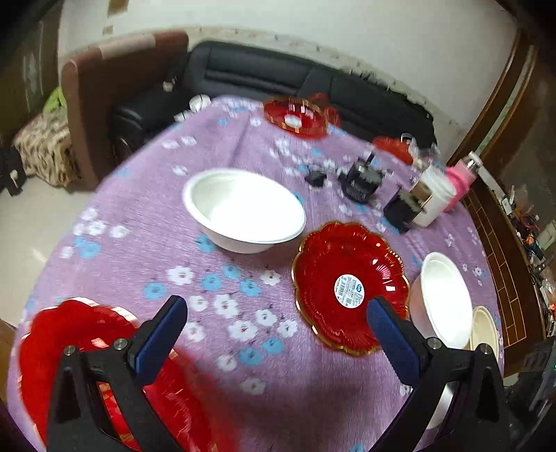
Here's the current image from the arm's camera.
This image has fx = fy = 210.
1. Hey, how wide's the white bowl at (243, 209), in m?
roughly 0.126 m
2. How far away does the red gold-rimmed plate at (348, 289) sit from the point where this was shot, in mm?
roughly 247 mm
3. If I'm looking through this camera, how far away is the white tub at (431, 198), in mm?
roughly 328 mm
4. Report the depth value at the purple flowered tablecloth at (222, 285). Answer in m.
roughly 0.214 m
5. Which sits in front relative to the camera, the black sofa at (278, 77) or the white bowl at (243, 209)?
the white bowl
